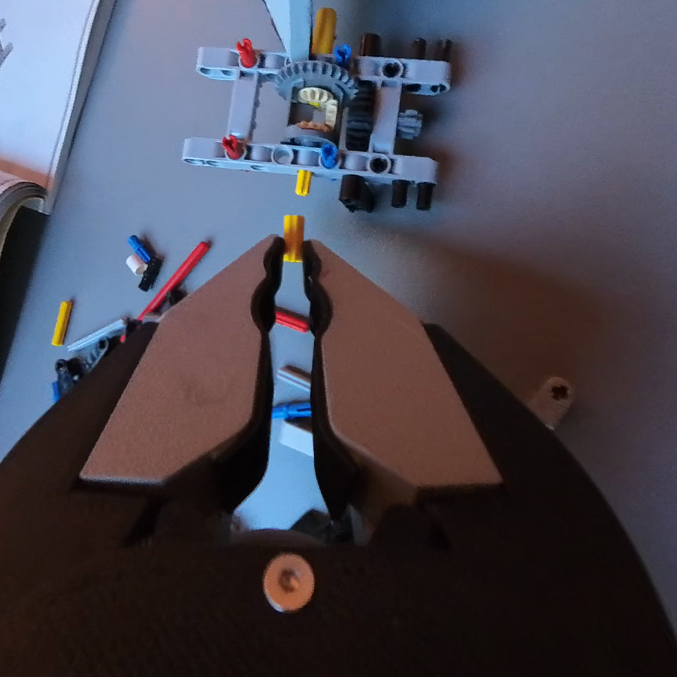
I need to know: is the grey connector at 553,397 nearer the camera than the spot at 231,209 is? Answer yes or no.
Yes.

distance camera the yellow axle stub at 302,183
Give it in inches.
5.5

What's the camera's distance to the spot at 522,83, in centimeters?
14.1

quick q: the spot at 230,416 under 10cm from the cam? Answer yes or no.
Yes.

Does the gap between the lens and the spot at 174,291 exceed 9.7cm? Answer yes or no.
Yes.

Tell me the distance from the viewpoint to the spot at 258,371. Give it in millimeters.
83

